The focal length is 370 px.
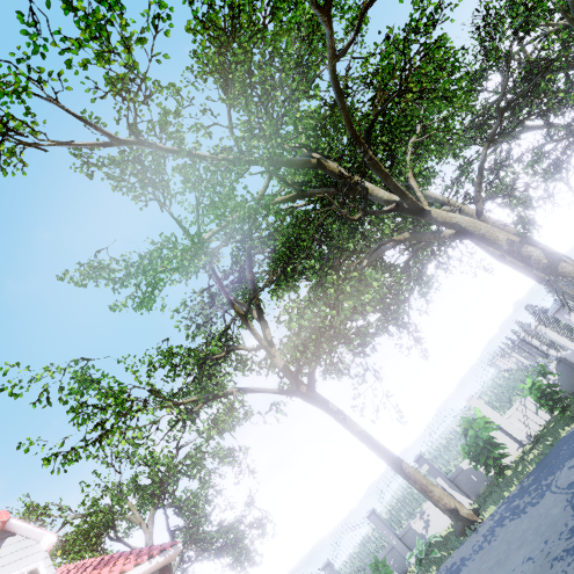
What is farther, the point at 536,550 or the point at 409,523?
the point at 409,523

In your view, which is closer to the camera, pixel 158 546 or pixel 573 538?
pixel 573 538

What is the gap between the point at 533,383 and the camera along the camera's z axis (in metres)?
13.7

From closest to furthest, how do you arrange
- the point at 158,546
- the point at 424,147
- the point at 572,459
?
the point at 572,459 < the point at 158,546 < the point at 424,147

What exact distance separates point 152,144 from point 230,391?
351 inches

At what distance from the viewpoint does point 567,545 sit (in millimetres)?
7062

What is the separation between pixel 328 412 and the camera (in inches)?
603

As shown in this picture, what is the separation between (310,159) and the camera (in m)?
13.9

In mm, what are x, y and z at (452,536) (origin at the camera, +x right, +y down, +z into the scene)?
(5935, 9101, 13624)

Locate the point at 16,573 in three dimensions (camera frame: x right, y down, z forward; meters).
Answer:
(-7.16, 7.57, 8.76)

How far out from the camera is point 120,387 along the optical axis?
34.2ft

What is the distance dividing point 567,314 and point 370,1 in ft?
27.8

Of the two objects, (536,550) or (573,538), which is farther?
(536,550)

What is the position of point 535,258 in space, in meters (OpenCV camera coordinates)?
(6.55, -0.73, 10.68)

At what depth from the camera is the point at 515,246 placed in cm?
1098

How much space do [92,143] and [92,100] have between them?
50.1 inches

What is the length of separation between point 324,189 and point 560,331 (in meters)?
8.65

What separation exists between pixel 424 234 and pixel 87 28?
1043 cm

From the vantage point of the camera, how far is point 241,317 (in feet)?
55.0

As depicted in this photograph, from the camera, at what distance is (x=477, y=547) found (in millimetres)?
10966

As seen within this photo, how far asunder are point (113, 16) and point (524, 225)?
1846 centimetres

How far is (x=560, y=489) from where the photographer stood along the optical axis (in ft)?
30.2

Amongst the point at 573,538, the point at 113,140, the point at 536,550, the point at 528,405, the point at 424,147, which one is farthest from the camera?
the point at 424,147
